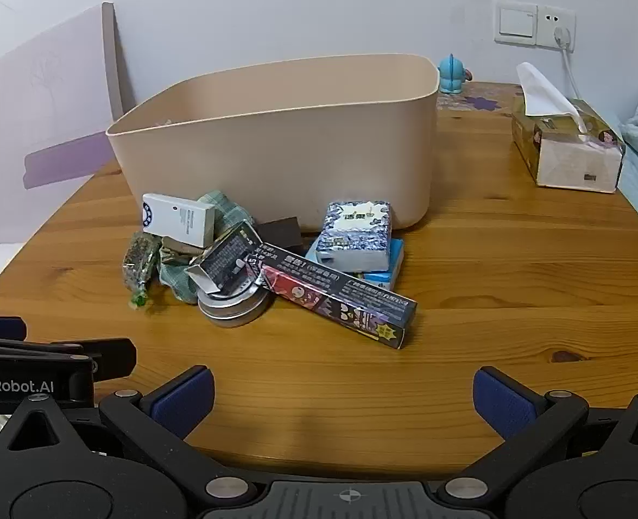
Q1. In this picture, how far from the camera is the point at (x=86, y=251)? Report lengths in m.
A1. 0.399

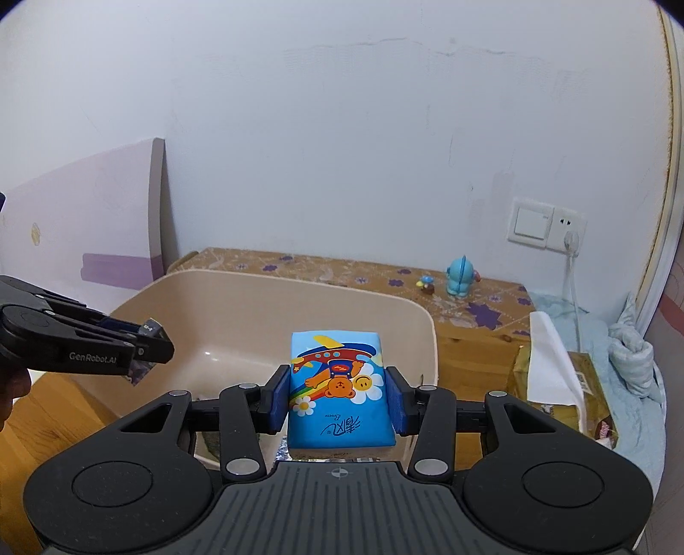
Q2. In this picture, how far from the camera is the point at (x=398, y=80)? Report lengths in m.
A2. 0.474

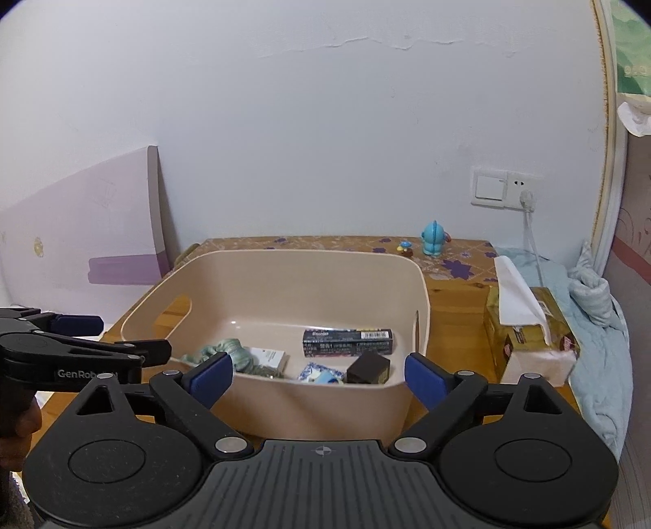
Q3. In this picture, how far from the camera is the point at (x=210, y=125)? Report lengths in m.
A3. 0.631

